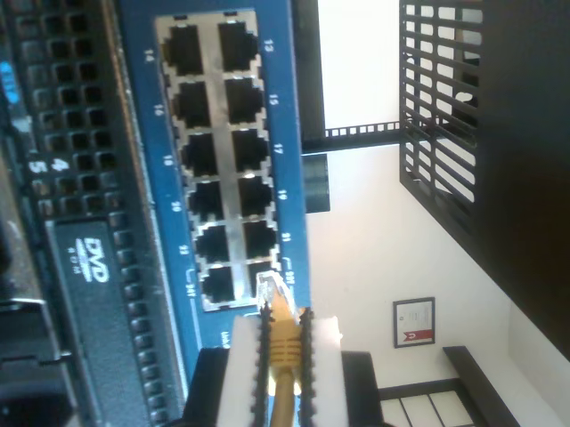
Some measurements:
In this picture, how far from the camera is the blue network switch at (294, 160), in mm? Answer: 158 millimeters.
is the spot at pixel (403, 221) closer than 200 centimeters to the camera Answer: Nope.
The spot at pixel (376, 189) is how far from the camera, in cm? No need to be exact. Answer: 272 centimeters.
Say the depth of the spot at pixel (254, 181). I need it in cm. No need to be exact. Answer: 16 centimeters.
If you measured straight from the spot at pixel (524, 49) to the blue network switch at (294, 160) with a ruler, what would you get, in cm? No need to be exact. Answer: 22 centimeters.
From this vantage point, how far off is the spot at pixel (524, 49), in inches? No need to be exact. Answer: 12 inches.
